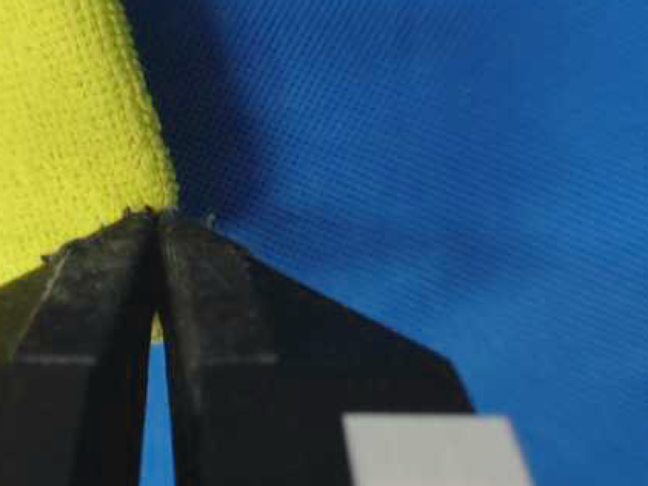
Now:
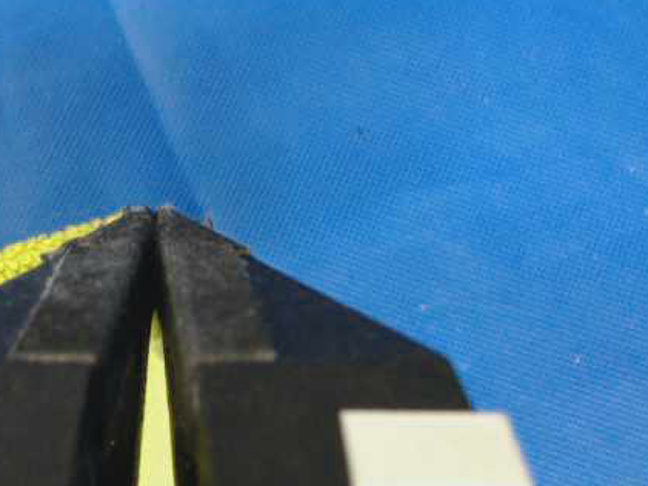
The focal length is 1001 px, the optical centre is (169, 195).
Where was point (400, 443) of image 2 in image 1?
on the gripper
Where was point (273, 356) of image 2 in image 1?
on the gripper
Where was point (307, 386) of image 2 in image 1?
on the gripper
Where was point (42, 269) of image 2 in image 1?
on the gripper
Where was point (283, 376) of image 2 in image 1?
on the gripper
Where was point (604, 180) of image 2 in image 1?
out of view
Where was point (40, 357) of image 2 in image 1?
on the gripper
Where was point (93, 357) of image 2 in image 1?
on the gripper
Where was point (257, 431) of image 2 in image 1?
on the gripper
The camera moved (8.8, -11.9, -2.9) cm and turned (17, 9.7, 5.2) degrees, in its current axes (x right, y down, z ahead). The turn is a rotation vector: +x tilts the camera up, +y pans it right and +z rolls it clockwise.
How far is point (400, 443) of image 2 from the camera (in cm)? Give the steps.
Same point in image 1: it moves with the camera, so can't triangulate
Estimated depth ≈ 7.8 cm
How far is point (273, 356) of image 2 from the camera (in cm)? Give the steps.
Same point in image 1: it moves with the camera, so can't triangulate
Estimated depth ≈ 9.0 cm
